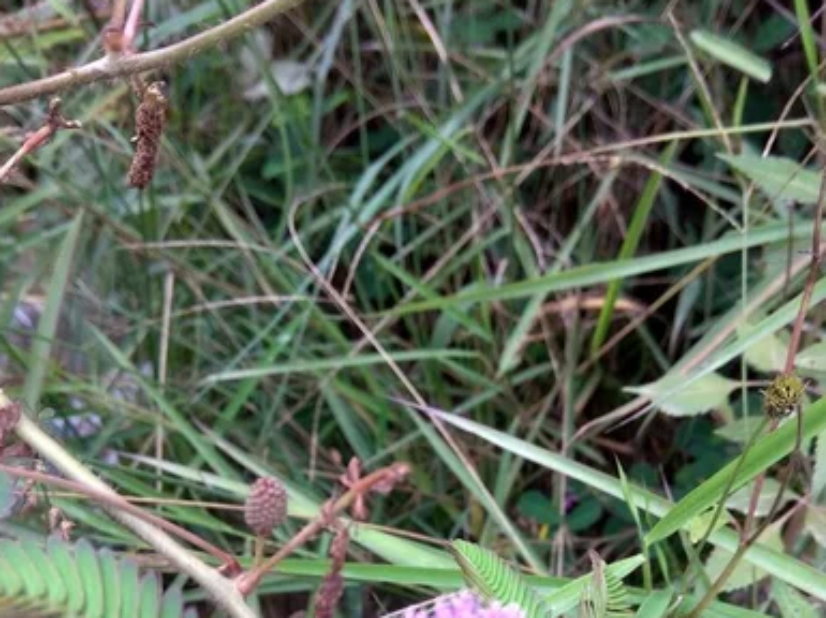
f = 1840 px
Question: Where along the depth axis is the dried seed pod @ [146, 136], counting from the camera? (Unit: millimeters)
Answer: 251 mm

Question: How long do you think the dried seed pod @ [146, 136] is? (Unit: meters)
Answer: 0.014 m

